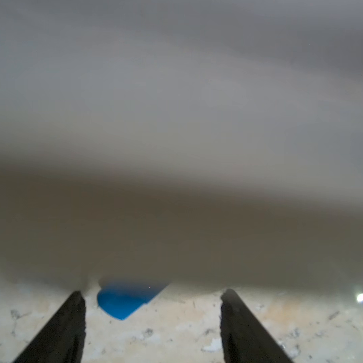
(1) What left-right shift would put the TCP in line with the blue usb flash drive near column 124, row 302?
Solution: Left: 17 millimetres
